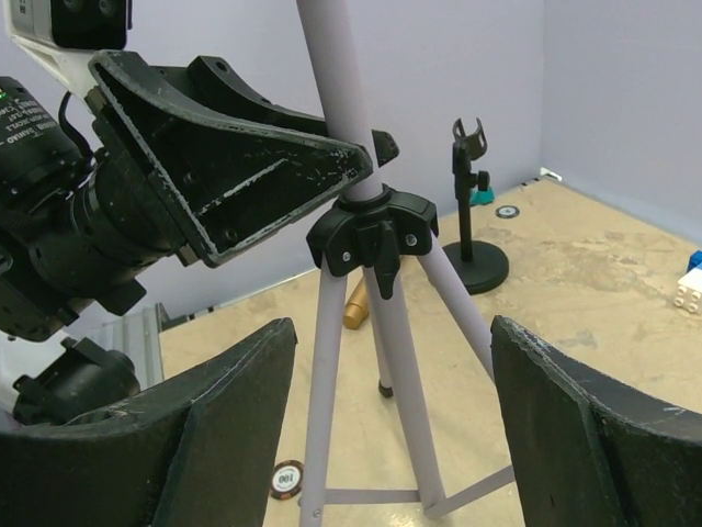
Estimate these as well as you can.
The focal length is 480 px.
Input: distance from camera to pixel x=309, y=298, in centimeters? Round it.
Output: 70 centimeters
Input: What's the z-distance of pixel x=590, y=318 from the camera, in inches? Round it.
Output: 21 inches
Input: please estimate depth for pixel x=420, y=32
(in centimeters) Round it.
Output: 72 centimeters
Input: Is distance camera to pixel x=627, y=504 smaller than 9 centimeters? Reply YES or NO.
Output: YES
